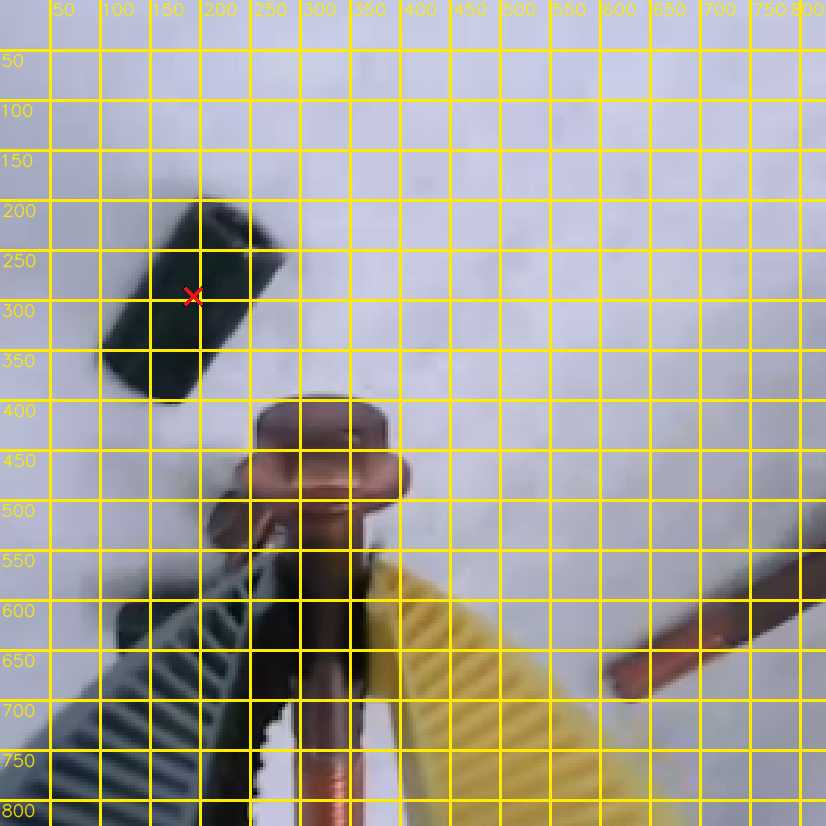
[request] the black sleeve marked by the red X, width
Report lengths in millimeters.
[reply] about 18mm
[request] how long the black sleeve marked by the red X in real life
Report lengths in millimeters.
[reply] about 36mm
